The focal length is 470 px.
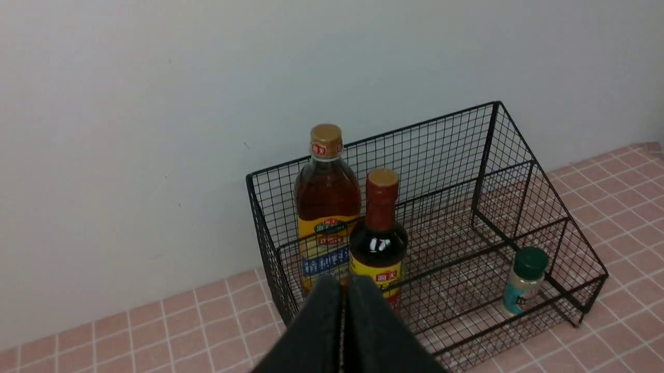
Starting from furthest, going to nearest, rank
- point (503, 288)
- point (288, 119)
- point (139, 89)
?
point (503, 288) → point (288, 119) → point (139, 89)

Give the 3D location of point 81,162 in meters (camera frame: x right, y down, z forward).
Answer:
(-0.280, -0.033, 0.522)

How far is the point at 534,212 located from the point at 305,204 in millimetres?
490

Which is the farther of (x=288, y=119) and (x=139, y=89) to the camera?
(x=288, y=119)

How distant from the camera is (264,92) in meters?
0.557

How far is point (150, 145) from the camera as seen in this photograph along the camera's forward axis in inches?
21.36

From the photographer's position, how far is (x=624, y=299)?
684 millimetres

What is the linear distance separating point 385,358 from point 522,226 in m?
0.741

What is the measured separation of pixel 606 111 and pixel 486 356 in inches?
20.87

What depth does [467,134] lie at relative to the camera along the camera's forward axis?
741mm

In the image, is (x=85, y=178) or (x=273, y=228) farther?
(x=273, y=228)

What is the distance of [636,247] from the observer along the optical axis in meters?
0.758

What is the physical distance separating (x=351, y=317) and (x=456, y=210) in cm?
75.6

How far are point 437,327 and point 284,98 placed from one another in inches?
14.74

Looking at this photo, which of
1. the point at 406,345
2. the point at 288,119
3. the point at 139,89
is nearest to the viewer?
the point at 406,345

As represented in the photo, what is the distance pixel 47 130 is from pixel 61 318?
0.302 m

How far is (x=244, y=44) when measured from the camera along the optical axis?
511mm

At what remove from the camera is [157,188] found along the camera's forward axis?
583mm

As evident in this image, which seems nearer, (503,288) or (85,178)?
(85,178)

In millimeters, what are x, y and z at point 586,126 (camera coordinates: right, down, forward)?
(465, -121, 867)

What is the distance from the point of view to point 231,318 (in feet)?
2.233

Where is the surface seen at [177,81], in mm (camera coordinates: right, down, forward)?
(-169, -121, 508)

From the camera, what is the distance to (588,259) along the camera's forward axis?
2.436ft
